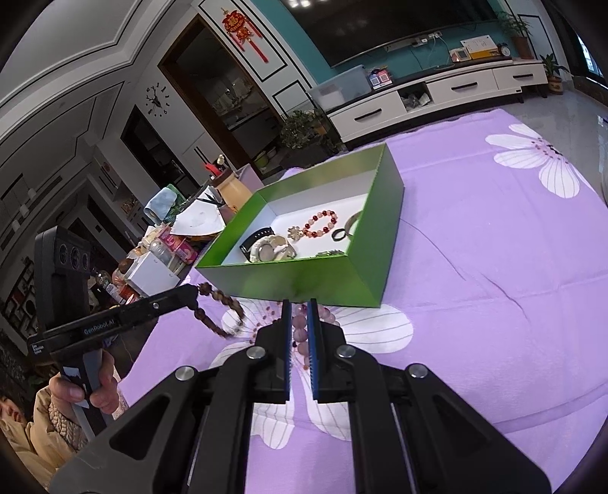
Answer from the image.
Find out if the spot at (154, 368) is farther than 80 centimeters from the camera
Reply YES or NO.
NO
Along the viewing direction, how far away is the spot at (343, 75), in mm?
I'd estimate 1374 millimeters.
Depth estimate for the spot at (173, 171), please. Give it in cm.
Somewhere near 369.4 centimeters.
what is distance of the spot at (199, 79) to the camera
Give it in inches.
It's 127.4 inches away.
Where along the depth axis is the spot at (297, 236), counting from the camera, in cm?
37.0 centimeters, roughly.
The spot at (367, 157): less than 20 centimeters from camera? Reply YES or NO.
NO
